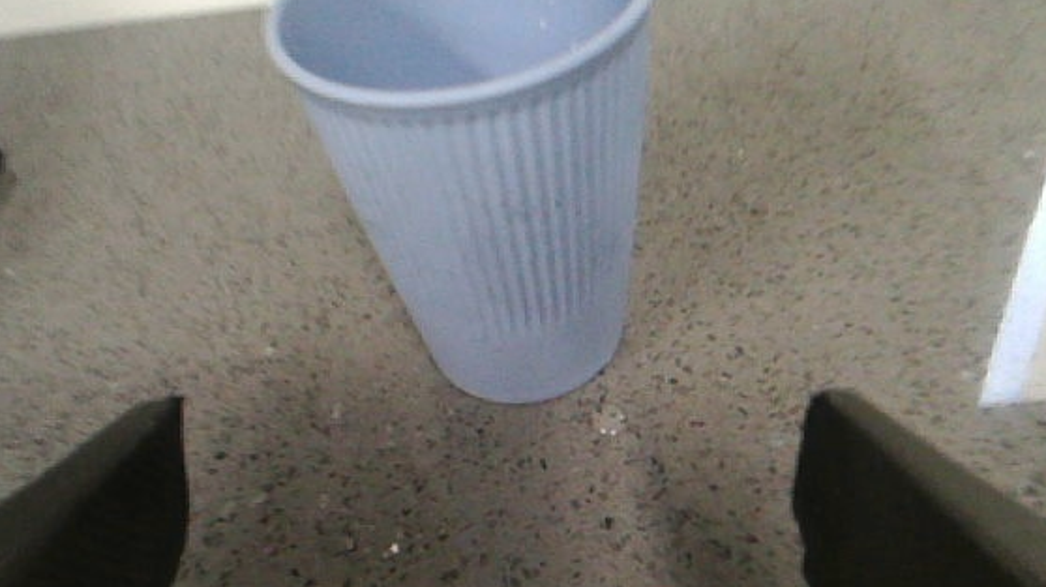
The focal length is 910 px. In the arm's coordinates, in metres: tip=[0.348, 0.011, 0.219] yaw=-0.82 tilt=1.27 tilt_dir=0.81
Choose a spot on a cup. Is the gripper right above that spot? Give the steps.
Cup: pixel (475, 158)
Going straight down, the gripper lands: below the picture
Gap right in the picture ≈ -0.004 m
Gap up in the picture ≈ 0.069 m
Picture right, in the arm's axes = (cos(yaw), sin(yaw)) = (cos(-0.82), sin(-0.82)) = (0.682, -0.731)
Picture up, in the arm's axes = (-sin(yaw), cos(yaw)) = (0.731, 0.682)
Move = gap right * picture right + gap up * picture up = -0.004 * (0.682, -0.731) + 0.069 * (0.731, 0.682) = (0.048, 0.050) m
Target = tip + move = (0.348, 0.011) + (0.048, 0.050) = (0.396, 0.061) m
Distance to move = sqrt(0.048^2 + 0.050^2) = 0.069 m
Lined up (within 0.02 m)? 0.069 >= 0.02, so no
